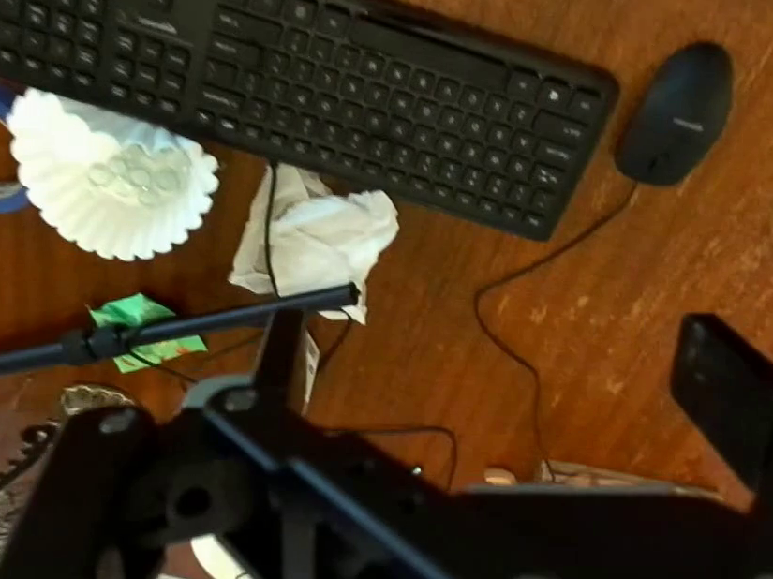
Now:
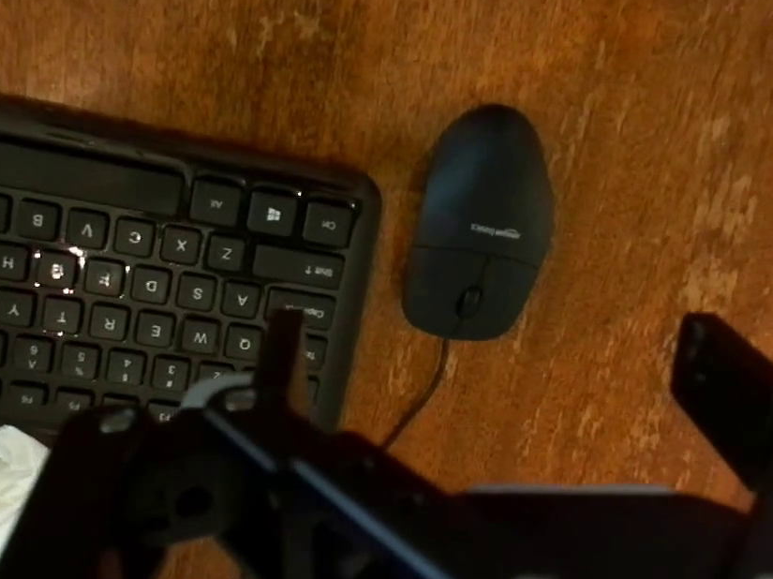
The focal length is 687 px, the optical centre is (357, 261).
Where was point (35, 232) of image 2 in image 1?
[419, 89]
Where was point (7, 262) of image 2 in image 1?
[400, 103]
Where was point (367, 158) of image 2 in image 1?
[616, 66]
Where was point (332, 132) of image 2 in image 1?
[598, 47]
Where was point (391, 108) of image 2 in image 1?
[639, 36]
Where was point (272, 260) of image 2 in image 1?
[546, 122]
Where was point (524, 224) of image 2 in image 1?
[707, 121]
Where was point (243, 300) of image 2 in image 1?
[523, 142]
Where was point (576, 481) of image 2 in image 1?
[694, 282]
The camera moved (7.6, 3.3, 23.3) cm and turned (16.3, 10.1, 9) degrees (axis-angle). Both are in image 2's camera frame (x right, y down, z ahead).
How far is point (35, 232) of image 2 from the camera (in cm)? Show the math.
Match in image 1: (419, 89)
Lens distortion: small
Corrected for the turn = (419, 89) rotated by (-16.3, -10.1, -9) degrees = (285, 290)
Disparity in x = 285 - 35 = 250 px
Pixels from centre = 285 - 357 = -72 px
Depth = (focal length * move right - pixels from centre * move ahead) / disparity = (687 * 7.6 - (-72) * 23.3) / 250 = (5221.2 - (-1677.6)) / 250 = 6898.8 / 250 = 27.6 cm
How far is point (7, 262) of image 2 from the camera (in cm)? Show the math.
Match in image 1: (400, 103)
Lens distortion: small
Corrected for the turn = (400, 103) rotated by (-16.3, -10.1, -9) degrees = (269, 305)
Disparity in x = 269 - 7 = 262 px
Pixels from centre = 269 - 357 = -88 px
Depth = (focal length * move right - pixels from centre * move ahead) / disparity = (687 * 7.6 - (-88) * 23.3) / 262 = (5221.2 - (-2050.4)) / 262 = 7271.6 / 262 = 27.8 cm
